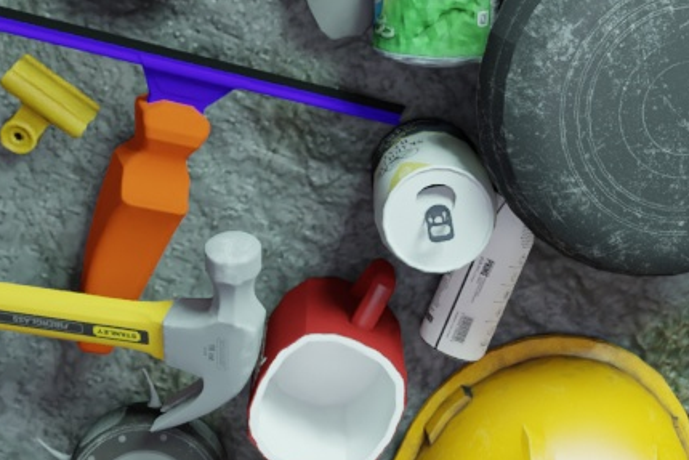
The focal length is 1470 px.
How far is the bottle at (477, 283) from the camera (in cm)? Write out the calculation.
Endpoints: (510, 208), (445, 355)
Real size ≈ 9.4 cm
Size in pixels = sqrt((510 - 445)^2 + (355 - 208)^2) = 161 px
Depth = focal length * real size / size in pixels = 1470 * 9.4 / 161 = 85.8 cm
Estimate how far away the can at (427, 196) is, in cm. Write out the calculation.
Endpoints: (434, 119), (434, 274)
Real size ≈ 8.5 cm
Size in pixels = 274 - 119 = 155 px
Depth = focal length * real size / size in pixels = 1470 * 8.5 / 155 = 80.6 cm
